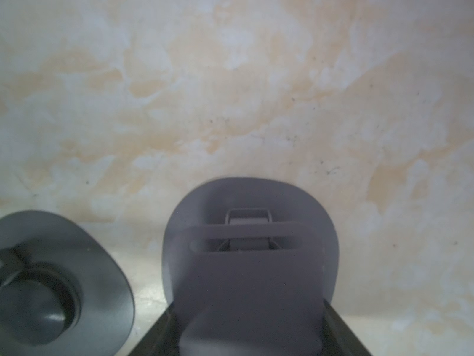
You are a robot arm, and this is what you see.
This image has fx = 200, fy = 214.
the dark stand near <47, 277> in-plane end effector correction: 10cm left / 1cm up
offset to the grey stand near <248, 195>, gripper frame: 0cm left / 5cm up / 2cm forward
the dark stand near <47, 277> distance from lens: 10cm
